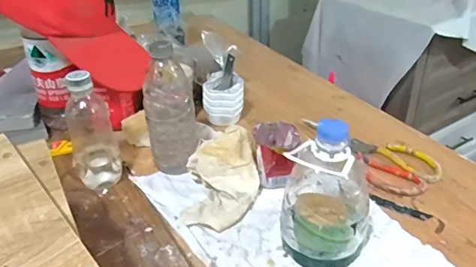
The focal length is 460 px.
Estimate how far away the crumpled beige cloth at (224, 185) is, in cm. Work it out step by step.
Opposite edges: (227, 127), (227, 229)
Actual size ~ 13.8 cm
Apparent size = 229 - 127 = 102 px
Depth = focal length * actual size / apparent size = 460 * 13.8 / 102 = 62.2 cm
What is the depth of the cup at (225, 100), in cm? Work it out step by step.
Opposite edges: (222, 70), (222, 126)
Actual size ~ 9.8 cm
Apparent size = 126 - 70 = 56 px
Depth = focal length * actual size / apparent size = 460 * 9.8 / 56 = 80.5 cm
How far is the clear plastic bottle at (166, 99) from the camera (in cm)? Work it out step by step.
Opposite edges: (160, 40), (178, 175)
Actual size ~ 19.3 cm
Apparent size = sqrt((178 - 160)**2 + (175 - 40)**2) = 136 px
Depth = focal length * actual size / apparent size = 460 * 19.3 / 136 = 65.3 cm
